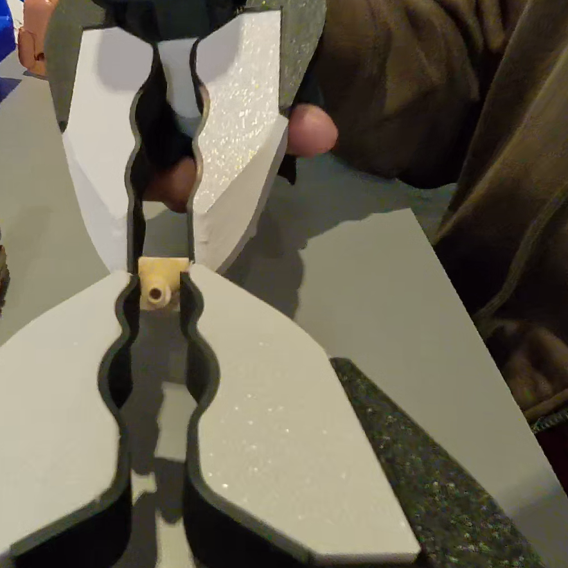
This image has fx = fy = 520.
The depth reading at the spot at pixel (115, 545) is 7.0 centimeters.
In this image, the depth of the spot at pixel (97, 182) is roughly 14.8 centimeters.
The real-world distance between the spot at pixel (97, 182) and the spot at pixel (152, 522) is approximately 11.6 centimeters.
